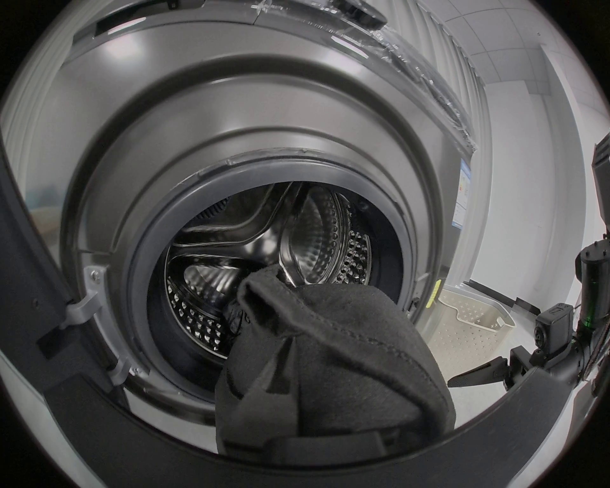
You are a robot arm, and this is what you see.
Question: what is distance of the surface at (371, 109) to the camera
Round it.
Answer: Depth: 11 cm.

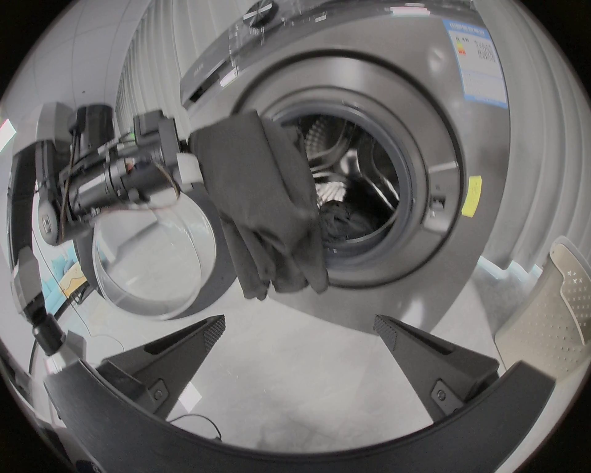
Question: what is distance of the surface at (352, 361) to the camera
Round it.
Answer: Depth: 40 cm.

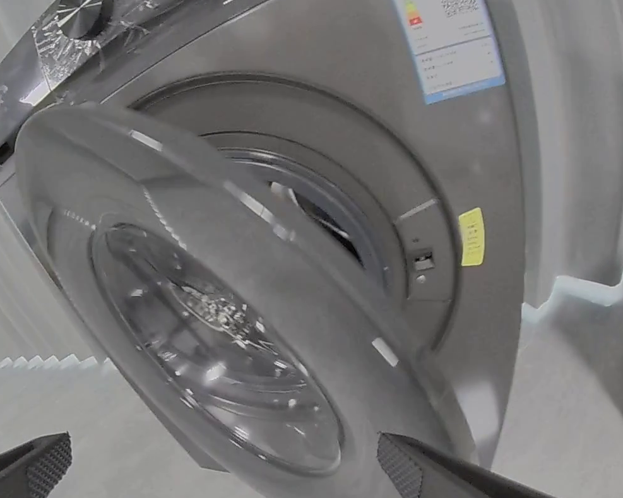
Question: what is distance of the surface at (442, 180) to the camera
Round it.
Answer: Depth: 28 cm.

